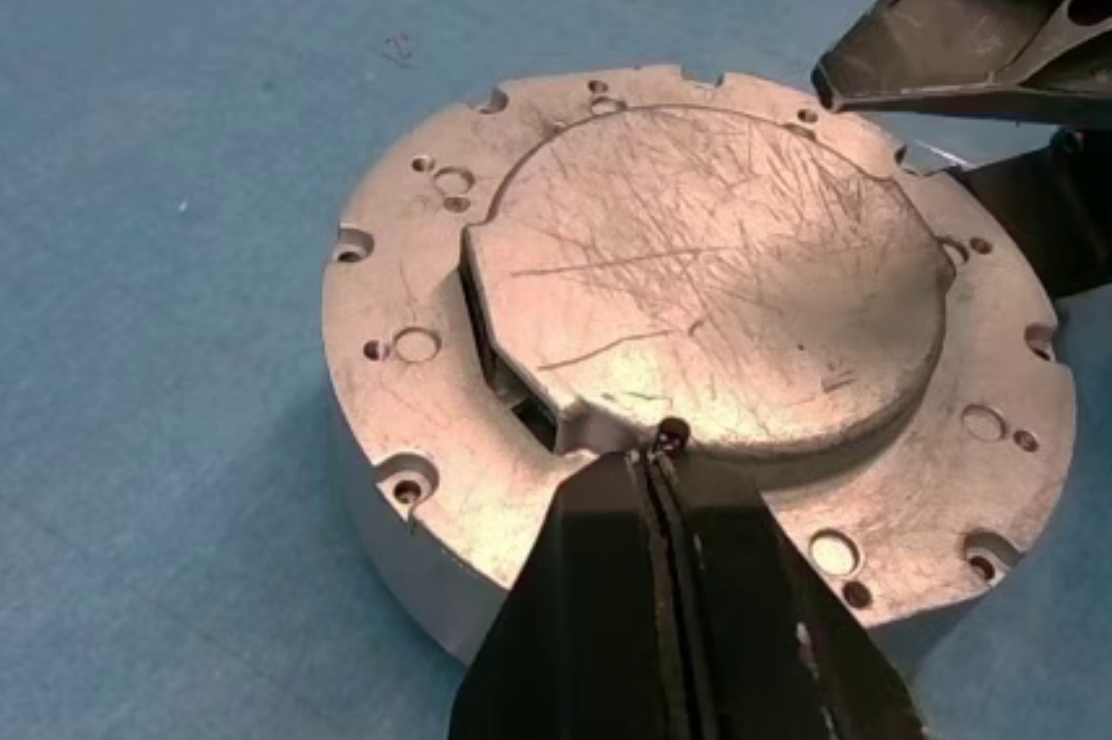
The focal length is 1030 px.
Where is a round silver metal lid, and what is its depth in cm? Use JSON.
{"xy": [585, 260], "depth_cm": 11.8}
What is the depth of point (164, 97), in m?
0.193
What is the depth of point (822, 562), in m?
0.105
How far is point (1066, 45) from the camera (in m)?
0.114
